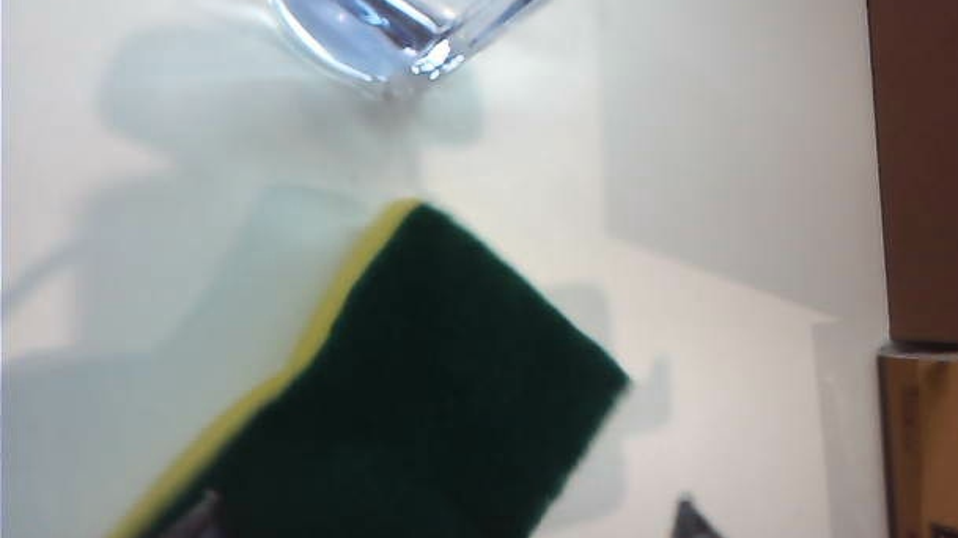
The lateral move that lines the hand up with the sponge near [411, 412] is 17mm to the left.
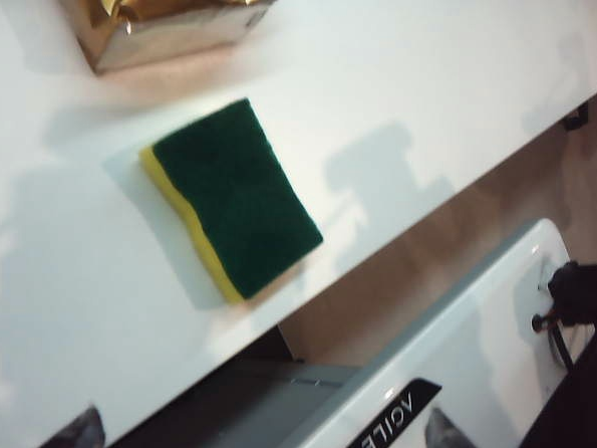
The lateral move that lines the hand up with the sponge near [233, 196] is 36mm to the left.
